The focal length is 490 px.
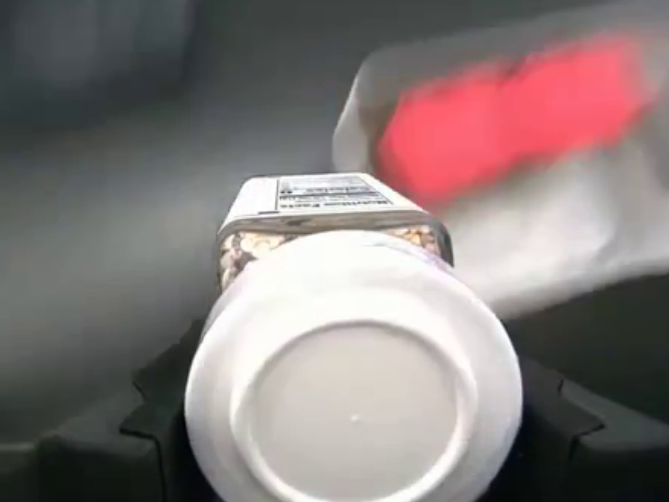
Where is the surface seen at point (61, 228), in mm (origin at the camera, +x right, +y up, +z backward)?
(-167, 14, -284)

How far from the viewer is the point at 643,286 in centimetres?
35.9

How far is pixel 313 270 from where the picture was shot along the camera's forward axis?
0.07 meters

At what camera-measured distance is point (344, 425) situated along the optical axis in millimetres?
67

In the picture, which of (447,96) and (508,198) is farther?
(508,198)

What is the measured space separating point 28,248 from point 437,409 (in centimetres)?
29.1

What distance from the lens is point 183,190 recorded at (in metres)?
0.30

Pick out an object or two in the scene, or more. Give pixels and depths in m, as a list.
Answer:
- white-lidded jar (351,390): 0.067 m

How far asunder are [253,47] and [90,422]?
0.30 m

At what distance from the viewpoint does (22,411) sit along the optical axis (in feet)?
0.90

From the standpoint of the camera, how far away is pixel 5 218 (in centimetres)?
27.8

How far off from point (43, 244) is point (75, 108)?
8.6 centimetres

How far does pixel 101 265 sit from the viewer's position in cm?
28.8

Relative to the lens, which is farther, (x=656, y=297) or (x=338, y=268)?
(x=656, y=297)

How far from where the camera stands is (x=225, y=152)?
0.31m

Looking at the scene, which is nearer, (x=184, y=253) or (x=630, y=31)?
(x=184, y=253)

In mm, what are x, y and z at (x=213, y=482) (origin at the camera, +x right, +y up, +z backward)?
(-17, -33, -68)
